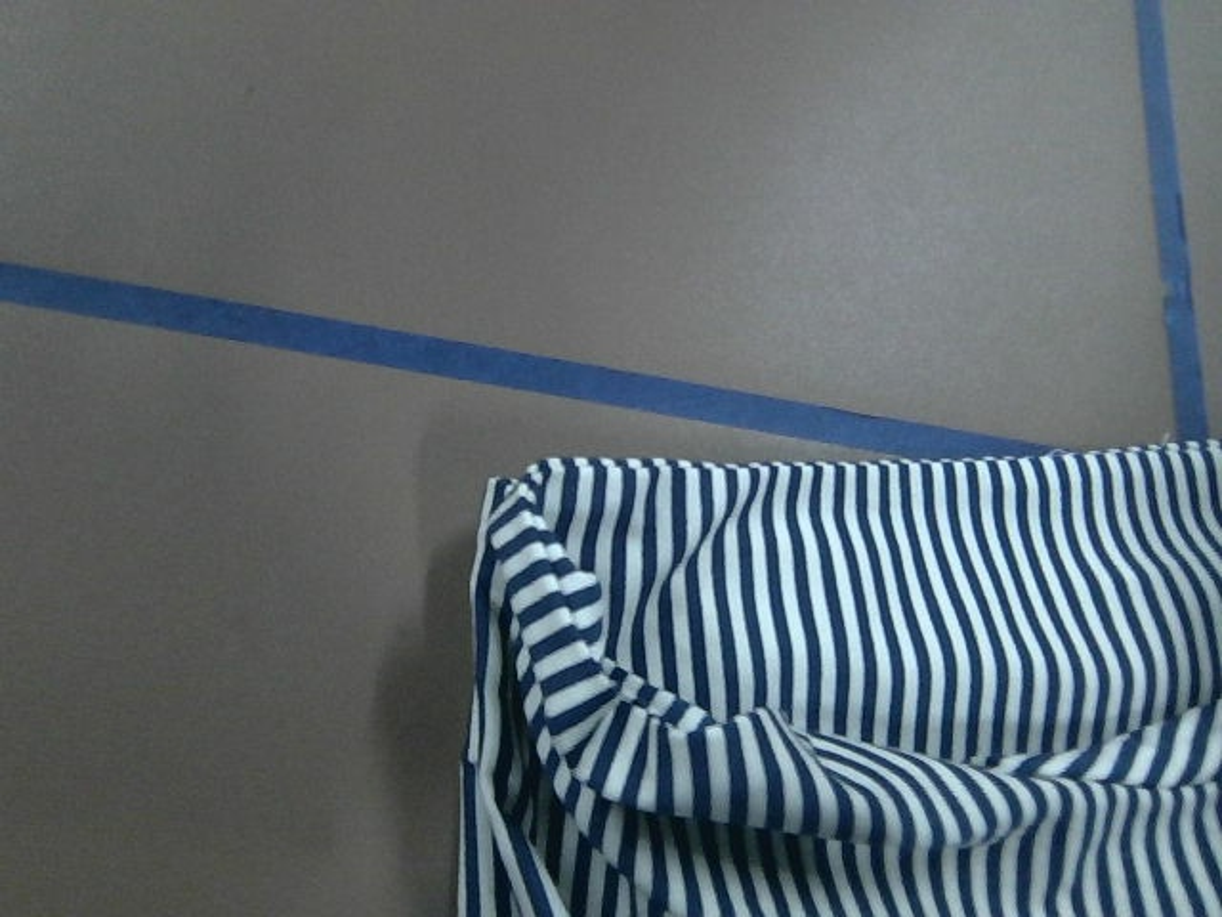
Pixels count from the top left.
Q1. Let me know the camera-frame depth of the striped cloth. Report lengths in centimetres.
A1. 19.9 centimeters

